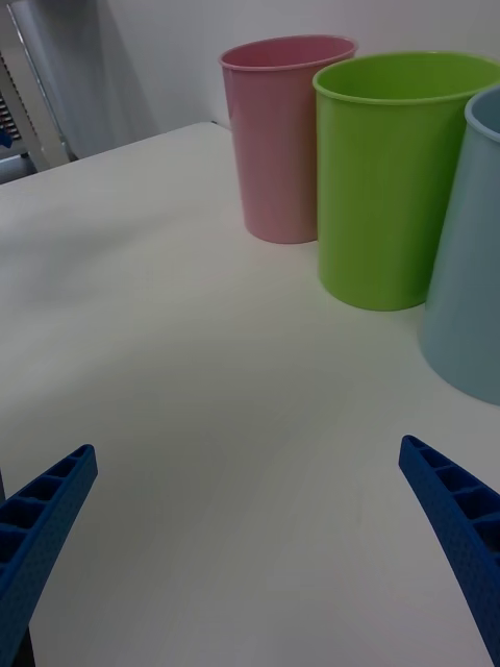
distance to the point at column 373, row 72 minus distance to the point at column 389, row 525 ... 0.13 m.
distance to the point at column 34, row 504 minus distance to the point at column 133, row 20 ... -1.03 m.
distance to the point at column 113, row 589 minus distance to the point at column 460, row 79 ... -0.10 m.
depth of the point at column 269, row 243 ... 0.59 m.
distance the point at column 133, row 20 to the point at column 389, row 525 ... 1.40 m.
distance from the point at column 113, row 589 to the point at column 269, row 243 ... 0.46 m.
